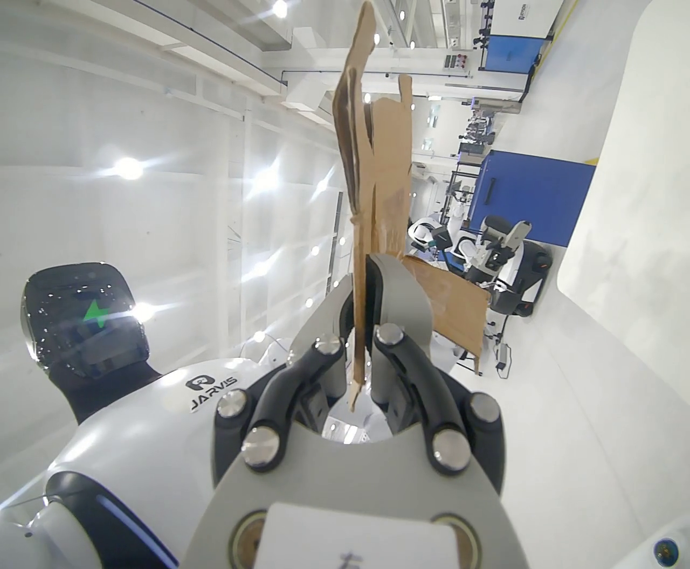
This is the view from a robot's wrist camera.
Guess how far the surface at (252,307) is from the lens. It's about 530 cm away.
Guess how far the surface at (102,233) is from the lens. It's about 302 cm away.
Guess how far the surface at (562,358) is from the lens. It's about 150 cm away.
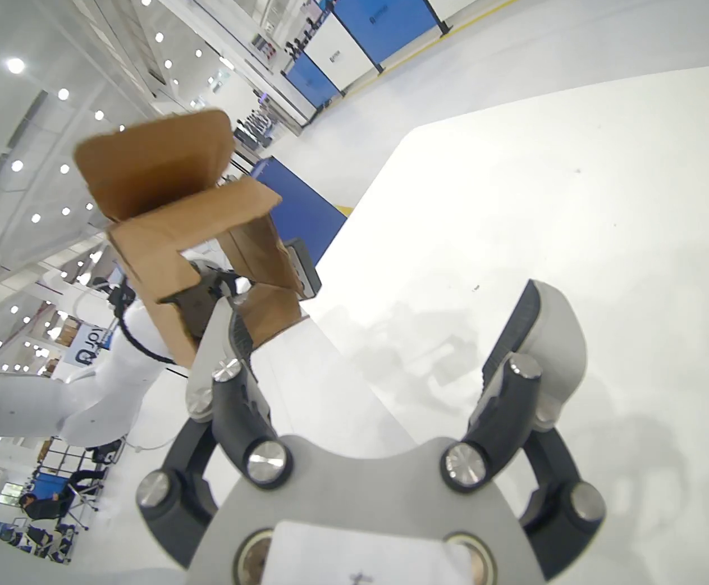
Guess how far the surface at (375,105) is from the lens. It's about 344 cm away.
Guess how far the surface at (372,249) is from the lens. It's about 59 cm away.
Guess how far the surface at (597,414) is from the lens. It's about 22 cm away.
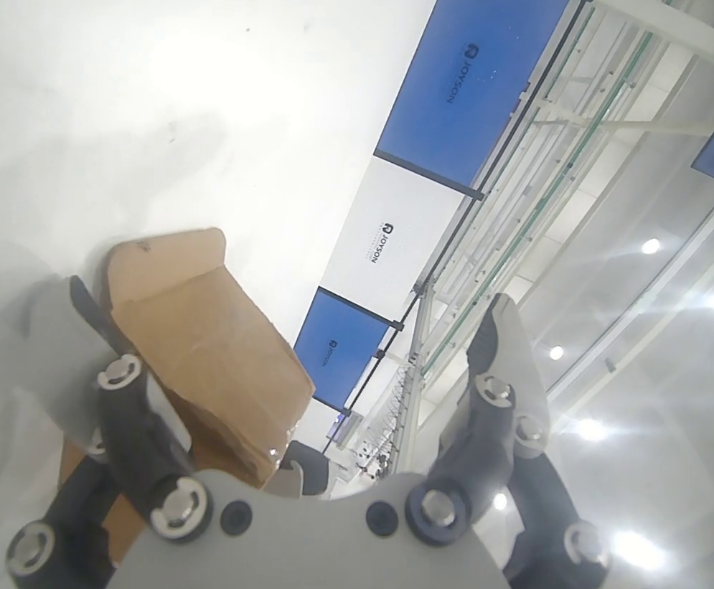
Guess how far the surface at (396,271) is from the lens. It's about 332 cm away.
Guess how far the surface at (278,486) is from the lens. It's about 16 cm away.
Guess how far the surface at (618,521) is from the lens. It's about 391 cm away.
